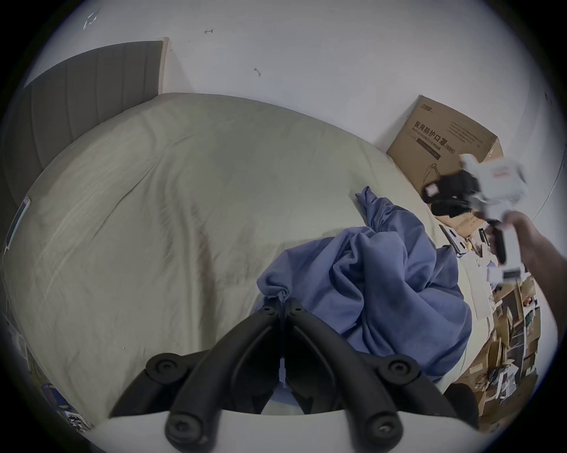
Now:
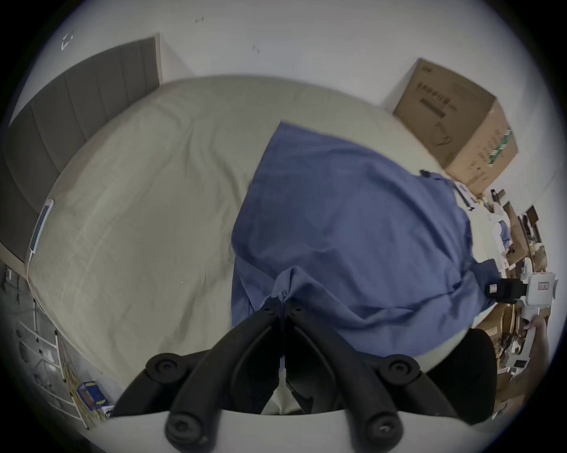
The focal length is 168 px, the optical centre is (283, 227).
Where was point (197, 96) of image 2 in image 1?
[184, 114]
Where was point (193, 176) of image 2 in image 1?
[148, 214]
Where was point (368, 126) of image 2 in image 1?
[360, 166]
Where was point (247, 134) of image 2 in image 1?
[220, 168]
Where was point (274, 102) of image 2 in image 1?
[261, 130]
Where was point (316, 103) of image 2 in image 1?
[307, 136]
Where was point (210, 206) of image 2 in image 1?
[157, 257]
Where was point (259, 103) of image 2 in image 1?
[245, 130]
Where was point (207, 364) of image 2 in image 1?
on the gripper
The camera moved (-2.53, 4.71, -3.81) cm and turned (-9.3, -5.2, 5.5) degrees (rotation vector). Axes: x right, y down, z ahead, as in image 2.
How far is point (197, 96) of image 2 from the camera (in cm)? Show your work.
Same point in image 1: (184, 114)
Lens distortion: too large to triangulate
Estimated depth: about 38.2 cm
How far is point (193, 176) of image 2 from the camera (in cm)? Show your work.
Same point in image 1: (148, 214)
Lens distortion: too large to triangulate
Estimated depth: about 21.9 cm
